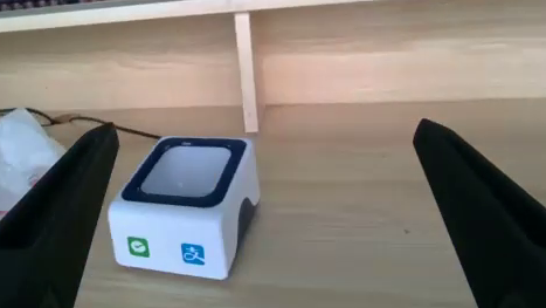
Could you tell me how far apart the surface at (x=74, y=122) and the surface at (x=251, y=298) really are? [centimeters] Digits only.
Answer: 50.0
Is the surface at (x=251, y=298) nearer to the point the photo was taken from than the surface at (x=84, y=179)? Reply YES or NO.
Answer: NO.
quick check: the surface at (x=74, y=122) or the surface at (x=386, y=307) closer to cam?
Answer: surface at (x=386, y=307)
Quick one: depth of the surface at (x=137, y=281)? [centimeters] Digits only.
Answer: 29.9
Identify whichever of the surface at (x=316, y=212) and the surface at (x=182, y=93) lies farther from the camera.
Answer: surface at (x=182, y=93)
